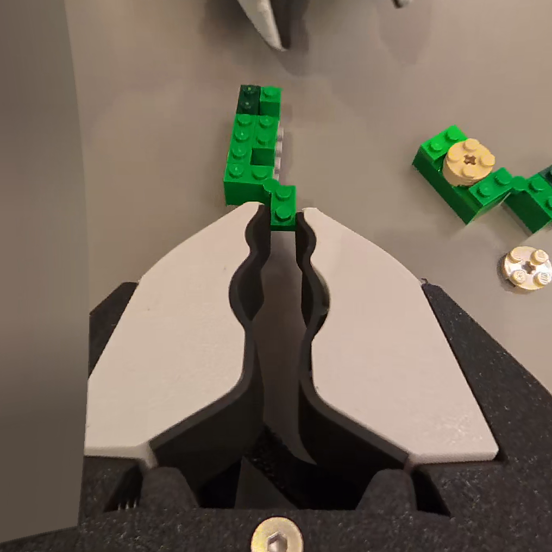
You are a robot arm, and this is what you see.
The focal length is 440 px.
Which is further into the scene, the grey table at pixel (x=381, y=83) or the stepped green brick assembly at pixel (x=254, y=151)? The grey table sits farther back.
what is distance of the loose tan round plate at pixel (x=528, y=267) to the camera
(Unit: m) Around 0.153 m.
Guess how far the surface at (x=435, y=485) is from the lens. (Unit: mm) I'd estimate 62 mm.
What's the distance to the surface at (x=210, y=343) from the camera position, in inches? The camera is 3.2 in from the surface at (x=210, y=343).
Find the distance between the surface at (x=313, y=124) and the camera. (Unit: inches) The camera is 7.0 in from the surface at (x=313, y=124).
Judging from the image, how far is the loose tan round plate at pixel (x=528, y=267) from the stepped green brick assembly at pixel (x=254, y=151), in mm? Approximately 105 mm.
